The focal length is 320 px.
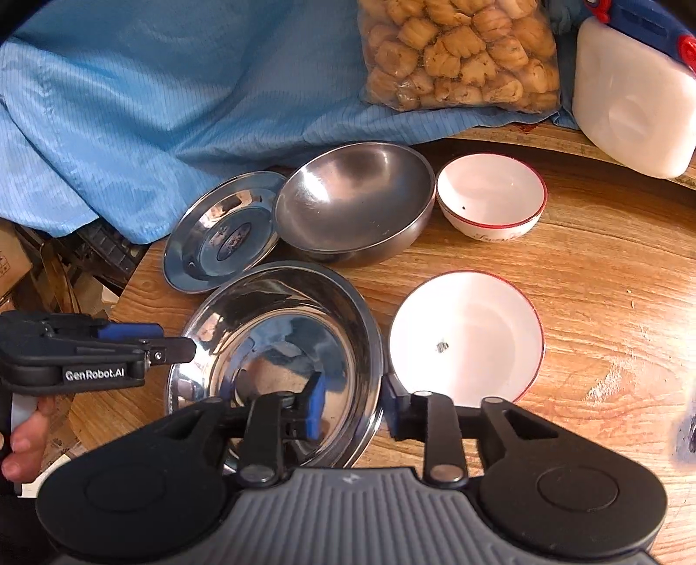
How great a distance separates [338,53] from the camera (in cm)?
25.9

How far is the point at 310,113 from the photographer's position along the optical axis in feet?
0.90

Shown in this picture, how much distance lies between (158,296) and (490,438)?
34.5 cm

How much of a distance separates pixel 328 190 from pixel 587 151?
0.724 feet

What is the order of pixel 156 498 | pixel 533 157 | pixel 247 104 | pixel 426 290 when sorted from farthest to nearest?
pixel 247 104 → pixel 533 157 → pixel 426 290 → pixel 156 498

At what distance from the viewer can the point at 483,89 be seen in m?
0.19

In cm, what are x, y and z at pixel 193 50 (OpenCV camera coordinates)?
(-16.6, -26.3, 22.9)

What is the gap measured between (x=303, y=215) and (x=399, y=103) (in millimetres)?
126

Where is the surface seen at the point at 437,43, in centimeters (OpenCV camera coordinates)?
(6.0, -18.1, 16.5)

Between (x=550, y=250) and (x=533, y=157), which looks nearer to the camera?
(x=550, y=250)

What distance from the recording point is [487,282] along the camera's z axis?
18.2 cm

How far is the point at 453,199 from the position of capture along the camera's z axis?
0.816 feet

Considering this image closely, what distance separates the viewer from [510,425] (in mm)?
72

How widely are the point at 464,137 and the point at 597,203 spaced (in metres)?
0.14

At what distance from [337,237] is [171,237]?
20.7 cm

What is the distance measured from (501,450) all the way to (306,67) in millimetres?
367

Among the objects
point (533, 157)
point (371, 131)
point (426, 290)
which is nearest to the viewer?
point (426, 290)

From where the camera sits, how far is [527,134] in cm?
19.6

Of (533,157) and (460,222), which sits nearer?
(460,222)

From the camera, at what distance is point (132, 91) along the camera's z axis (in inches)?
9.39

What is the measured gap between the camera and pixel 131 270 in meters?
0.37

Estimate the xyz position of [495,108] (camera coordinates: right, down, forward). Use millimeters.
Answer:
(113, -152, 202)

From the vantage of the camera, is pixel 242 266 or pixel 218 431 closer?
pixel 218 431
